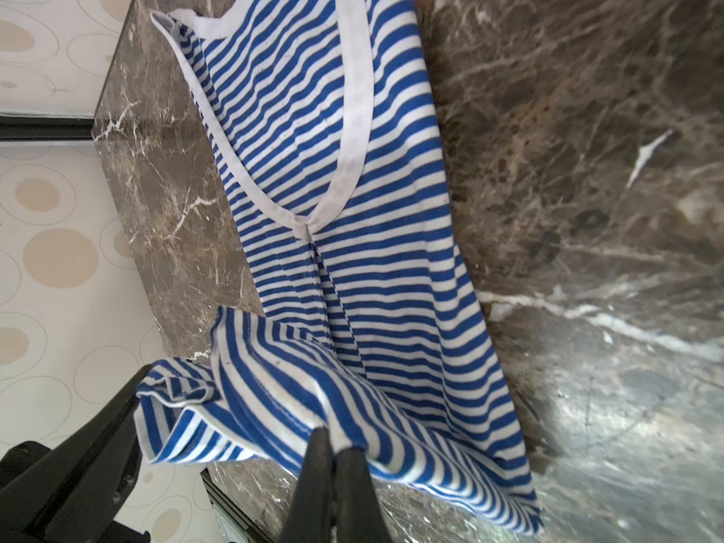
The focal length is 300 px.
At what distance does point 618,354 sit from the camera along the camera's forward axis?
137 mm

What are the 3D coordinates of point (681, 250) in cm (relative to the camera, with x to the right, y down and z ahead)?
(11.2, -0.7, 11.8)

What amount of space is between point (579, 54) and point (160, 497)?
0.883m

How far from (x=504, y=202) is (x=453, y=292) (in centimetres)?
4.5

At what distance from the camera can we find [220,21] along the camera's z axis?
0.725 feet

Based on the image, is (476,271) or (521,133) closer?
(521,133)

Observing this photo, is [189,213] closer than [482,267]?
No

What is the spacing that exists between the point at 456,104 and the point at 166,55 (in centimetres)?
30.4

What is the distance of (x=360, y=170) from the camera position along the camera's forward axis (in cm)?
17.6

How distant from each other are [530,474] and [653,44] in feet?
0.571

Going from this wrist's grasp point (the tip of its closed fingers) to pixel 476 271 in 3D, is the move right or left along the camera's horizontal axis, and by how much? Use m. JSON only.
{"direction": "right", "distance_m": 0.066}

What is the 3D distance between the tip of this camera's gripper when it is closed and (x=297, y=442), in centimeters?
1.2

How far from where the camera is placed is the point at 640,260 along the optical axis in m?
0.125

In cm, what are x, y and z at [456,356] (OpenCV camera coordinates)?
(4.8, 4.0, 16.1)

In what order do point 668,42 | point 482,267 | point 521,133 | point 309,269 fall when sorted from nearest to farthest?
point 668,42, point 521,133, point 482,267, point 309,269

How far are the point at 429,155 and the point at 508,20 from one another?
54 millimetres

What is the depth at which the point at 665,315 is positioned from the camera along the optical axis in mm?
125

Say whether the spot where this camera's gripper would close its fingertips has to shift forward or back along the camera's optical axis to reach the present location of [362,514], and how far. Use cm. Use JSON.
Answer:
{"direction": "back", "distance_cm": 3.2}

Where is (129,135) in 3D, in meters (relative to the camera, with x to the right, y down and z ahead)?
(-0.329, -0.180, 0.400)

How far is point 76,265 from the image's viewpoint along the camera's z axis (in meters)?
0.531

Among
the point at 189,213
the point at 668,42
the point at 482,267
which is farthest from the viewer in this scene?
the point at 189,213

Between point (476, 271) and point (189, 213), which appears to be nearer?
point (476, 271)

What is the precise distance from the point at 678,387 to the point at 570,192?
0.265 ft

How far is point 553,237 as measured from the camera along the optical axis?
139mm

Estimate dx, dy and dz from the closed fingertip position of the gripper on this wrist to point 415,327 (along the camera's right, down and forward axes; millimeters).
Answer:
(39, -19, 90)

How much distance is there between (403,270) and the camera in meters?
0.179

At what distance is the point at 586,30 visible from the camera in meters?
0.115
